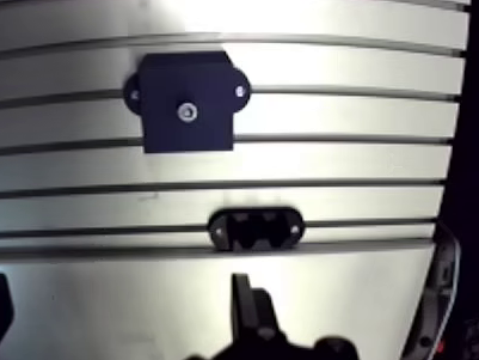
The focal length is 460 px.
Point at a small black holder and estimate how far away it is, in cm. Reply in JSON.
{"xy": [185, 91], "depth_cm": 35.0}
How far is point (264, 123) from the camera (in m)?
0.436
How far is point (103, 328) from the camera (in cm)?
55.0
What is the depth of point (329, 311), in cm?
54.4
